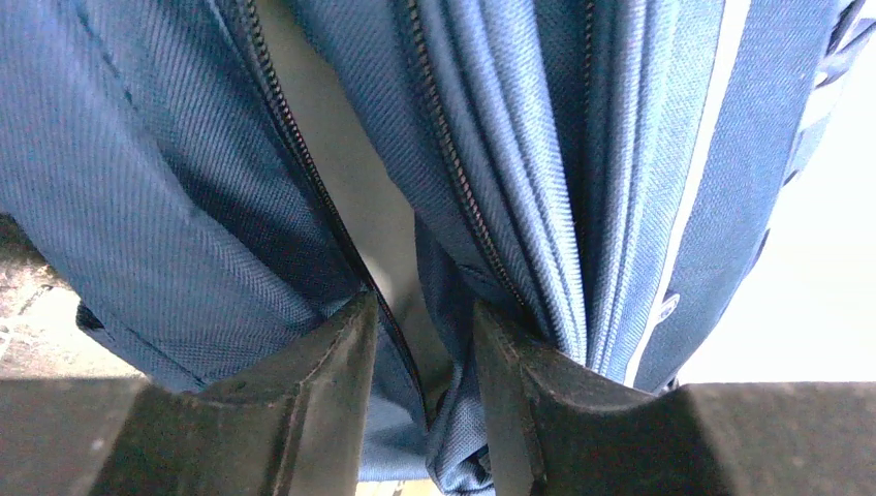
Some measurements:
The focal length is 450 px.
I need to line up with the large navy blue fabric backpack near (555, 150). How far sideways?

0.028 meters right

